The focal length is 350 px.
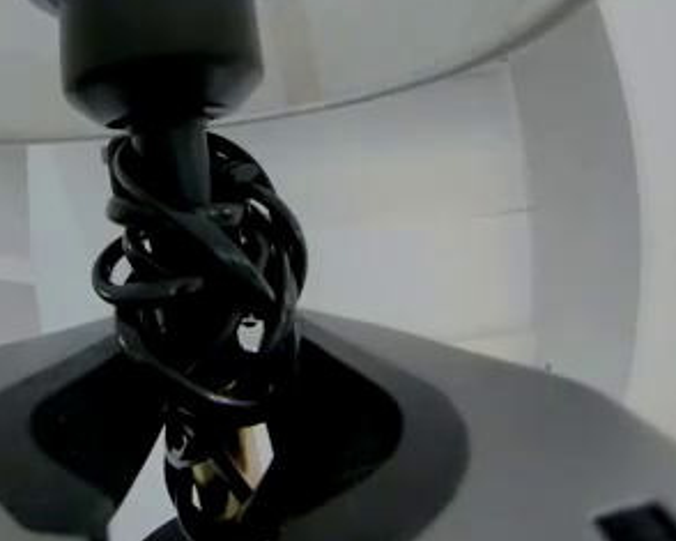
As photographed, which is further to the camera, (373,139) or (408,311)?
(408,311)

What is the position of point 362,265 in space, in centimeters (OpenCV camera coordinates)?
(4.2, -0.8, 64.7)

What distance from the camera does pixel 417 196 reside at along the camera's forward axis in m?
0.61

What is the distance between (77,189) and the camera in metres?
0.41

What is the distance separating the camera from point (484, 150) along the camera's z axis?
0.59 metres

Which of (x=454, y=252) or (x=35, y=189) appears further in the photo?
(x=454, y=252)

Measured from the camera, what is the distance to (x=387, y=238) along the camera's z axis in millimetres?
634

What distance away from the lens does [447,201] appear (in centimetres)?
61.7

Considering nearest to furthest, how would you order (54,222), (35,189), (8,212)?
(35,189) → (54,222) → (8,212)

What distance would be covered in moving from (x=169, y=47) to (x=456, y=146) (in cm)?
60.7

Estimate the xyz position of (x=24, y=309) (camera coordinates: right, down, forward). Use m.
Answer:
(-0.652, 0.141, 0.582)

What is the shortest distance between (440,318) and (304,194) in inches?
12.92

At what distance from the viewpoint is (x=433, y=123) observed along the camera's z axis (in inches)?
22.92

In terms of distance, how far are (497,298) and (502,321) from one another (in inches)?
1.74

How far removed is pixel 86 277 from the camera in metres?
0.45

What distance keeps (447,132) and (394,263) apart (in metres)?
0.24

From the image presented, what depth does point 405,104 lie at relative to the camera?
22.56 inches

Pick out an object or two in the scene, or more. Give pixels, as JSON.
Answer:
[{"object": "black cord", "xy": [189, 258]}]
